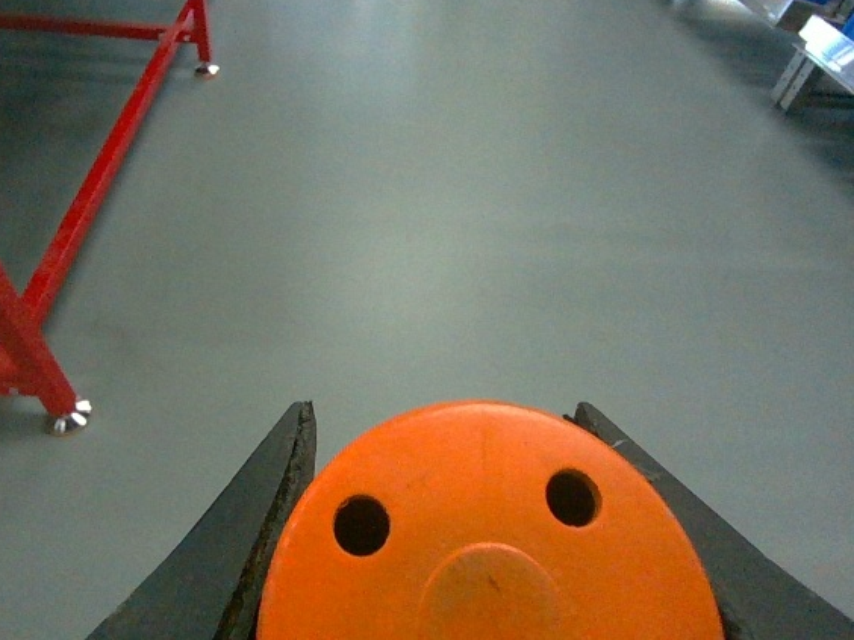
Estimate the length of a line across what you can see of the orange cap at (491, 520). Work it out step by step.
Actual size ≈ 4.1 cm
Endpoints: (289, 520), (674, 520)
Size in the image = 674 - 289 = 385 px
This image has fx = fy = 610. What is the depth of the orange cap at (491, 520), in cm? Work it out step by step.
Distance = focal length × actual size / size in the image = 610 × 4.1 / 385 = 6.5 cm
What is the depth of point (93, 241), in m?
1.488
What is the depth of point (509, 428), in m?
0.068
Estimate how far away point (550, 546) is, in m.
0.064
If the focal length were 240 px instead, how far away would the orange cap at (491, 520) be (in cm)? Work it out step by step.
Distance = focal length × actual size / size in the image = 240 × 4.1 / 385 = 2.6 cm
